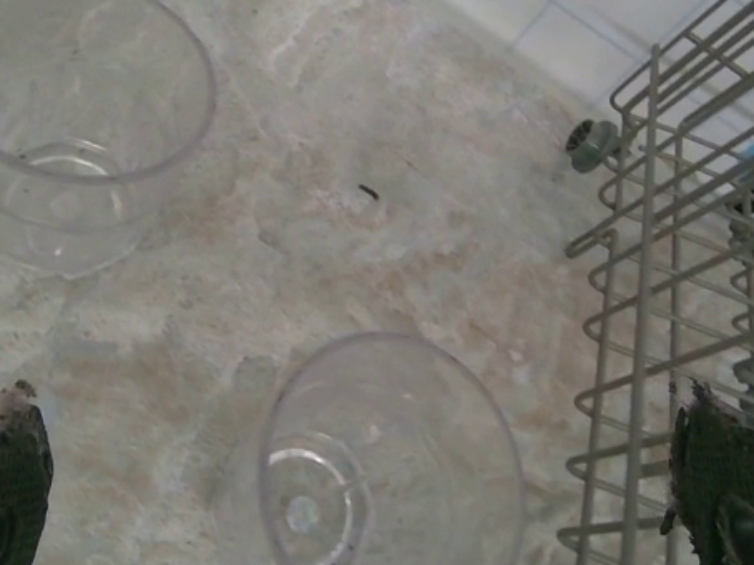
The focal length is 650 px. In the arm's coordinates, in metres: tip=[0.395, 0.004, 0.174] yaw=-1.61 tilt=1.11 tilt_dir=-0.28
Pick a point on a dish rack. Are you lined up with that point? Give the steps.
Dish rack: at (739, 276)
Going straight down, the gripper lands at: (150, 547)
Error right in the image ≈ 0.359 m
Error up in the image ≈ 0.177 m
Image right, in the arm's axes = (cos(yaw), sin(yaw)) = (cos(-1.61), sin(-1.61)) = (-0.039, -0.999)
Image up, in the arm's axes = (-sin(yaw), cos(yaw)) = (0.999, -0.039)
Move = error right · image right + error up · image up = 0.359 · (-0.039, -0.999) + 0.177 · (0.999, -0.039) = (0.163, -0.366) m
Target = tip + move = (0.395, 0.004) + (0.163, -0.366) = (0.558, -0.362) m
Distance to move = √(0.163² + (-0.366)²) = 0.401 m
Lined up (within 0.02 m)? 0.401 ≥ 0.02, so no
